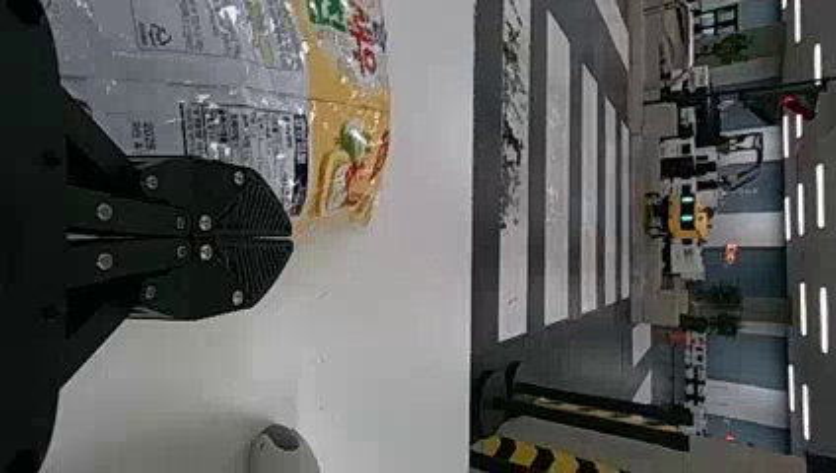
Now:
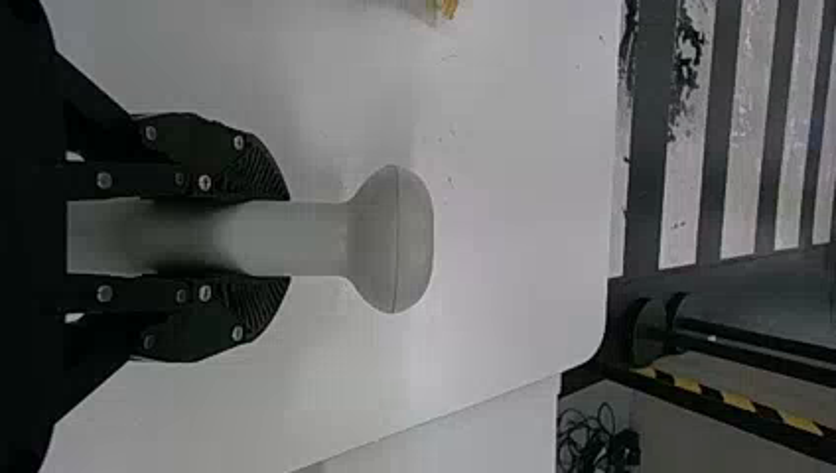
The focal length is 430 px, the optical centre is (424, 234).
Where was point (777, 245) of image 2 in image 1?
[583, 308]
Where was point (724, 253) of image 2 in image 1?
[547, 320]
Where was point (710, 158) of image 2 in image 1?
[532, 241]
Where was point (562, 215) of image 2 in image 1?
[431, 389]
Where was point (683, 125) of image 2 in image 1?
[511, 214]
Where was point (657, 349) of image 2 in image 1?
[500, 417]
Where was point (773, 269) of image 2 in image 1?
[582, 328]
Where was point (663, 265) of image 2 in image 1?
[501, 337]
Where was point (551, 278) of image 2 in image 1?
[423, 450]
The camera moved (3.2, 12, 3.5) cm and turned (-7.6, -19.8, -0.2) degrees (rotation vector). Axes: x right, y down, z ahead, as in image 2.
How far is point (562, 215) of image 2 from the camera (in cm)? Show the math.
In image 1: (431, 389)
Lens distortion: small
With the camera's turn undone = (431, 389) rotated by (7.6, 19.8, 0.2) degrees = (583, 335)
Shift in y = 335 - 215 = 120 px
Pixels from centre = 335 - 234 = 101 px
Depth = (focal length × move down - pixels from centre × move ahead) / shift = (430 × 12 - 101 × 3.5) / 120 = (5160 - 353.5) / 120 = 4806.5 / 120 = 40.1 cm
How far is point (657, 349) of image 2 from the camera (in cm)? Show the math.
In image 1: (500, 417)
Lens distortion: small
With the camera's turn undone = (500, 417) rotated by (7.6, 19.8, 0.2) degrees = (661, 372)
Shift in y = 372 - 349 = 23 px
Pixels from centre = 372 - 234 = 138 px
Depth = (focal length × move down - pixels from centre × move ahead) / shift = (430 × 12 - 138 × 3.5) / 23 = (5160 - 483) / 23 = 4677 / 23 = 203.3 cm
